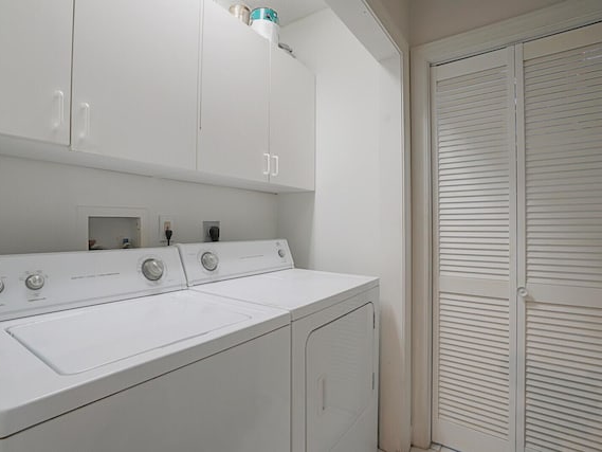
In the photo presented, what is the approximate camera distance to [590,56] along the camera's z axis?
1.49 m

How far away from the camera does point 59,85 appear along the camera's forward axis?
1005mm

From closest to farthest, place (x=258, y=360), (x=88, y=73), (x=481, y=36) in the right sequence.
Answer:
(x=258, y=360)
(x=88, y=73)
(x=481, y=36)

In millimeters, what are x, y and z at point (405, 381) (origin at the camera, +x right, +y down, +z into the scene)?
(576, 857, 1777)

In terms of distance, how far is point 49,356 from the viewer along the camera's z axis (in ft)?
2.24

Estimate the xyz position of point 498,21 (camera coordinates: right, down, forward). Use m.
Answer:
(1.00, -1.03, 1.64)

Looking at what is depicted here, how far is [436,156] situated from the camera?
1846 millimetres

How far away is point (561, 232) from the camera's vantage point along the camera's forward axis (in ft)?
5.08

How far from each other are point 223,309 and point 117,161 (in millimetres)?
716

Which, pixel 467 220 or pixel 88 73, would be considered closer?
pixel 88 73

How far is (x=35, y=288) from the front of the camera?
3.28ft

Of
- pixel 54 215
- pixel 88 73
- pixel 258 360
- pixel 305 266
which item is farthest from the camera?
pixel 305 266

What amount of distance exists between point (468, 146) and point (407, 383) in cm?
135

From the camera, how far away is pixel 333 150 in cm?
210

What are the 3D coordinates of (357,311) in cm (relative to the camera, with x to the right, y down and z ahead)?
(26, 39, 147)

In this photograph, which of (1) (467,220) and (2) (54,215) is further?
(1) (467,220)

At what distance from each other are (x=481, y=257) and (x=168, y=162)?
163 cm

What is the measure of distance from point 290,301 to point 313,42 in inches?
72.2

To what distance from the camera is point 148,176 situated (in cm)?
161

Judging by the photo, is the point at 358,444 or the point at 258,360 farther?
the point at 358,444

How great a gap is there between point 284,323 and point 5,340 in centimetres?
70

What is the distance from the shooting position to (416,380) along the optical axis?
1.86 meters

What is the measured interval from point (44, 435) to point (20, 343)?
35 centimetres
